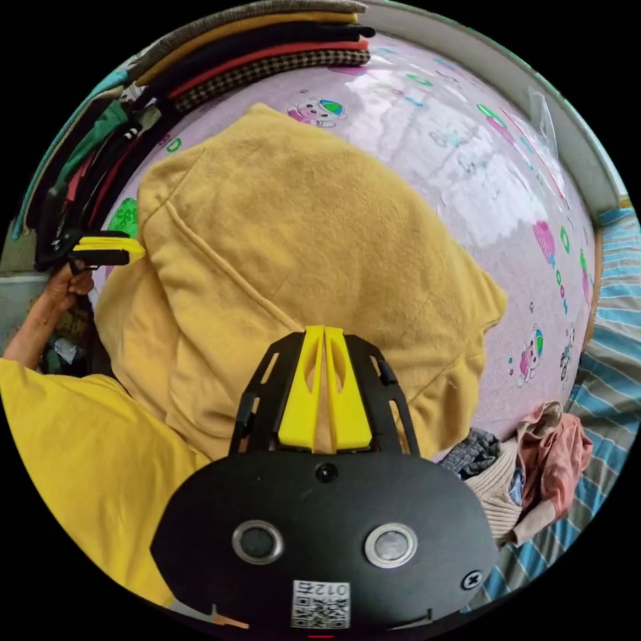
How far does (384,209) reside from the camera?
17.5 cm

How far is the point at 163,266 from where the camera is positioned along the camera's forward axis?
0.575ft

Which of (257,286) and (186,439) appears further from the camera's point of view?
(186,439)

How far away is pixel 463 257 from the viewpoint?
183 mm

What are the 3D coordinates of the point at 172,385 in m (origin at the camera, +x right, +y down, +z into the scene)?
(-0.222, 0.087, 0.218)

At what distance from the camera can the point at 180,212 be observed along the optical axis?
168 millimetres

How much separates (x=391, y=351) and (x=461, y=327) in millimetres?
96

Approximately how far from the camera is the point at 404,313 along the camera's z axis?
0.623 feet

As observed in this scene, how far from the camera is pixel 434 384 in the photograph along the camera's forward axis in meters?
0.20

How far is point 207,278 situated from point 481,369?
14.04 inches

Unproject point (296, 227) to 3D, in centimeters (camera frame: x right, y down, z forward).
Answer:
(-2.6, -10.4, 17.8)

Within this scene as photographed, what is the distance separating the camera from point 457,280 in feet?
0.60

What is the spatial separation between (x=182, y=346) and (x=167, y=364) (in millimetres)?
85

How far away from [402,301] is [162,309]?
35.0cm

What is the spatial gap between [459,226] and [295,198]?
291mm

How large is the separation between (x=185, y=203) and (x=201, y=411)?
0.28 meters

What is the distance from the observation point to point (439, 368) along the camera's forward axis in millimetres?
194

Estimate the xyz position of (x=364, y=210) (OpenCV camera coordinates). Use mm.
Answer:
(47, -125, 176)

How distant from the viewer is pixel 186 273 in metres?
0.18

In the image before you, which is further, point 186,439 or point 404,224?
point 186,439

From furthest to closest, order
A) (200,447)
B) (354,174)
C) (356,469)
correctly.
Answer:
(200,447) → (354,174) → (356,469)

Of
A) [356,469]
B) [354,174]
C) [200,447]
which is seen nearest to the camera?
[356,469]
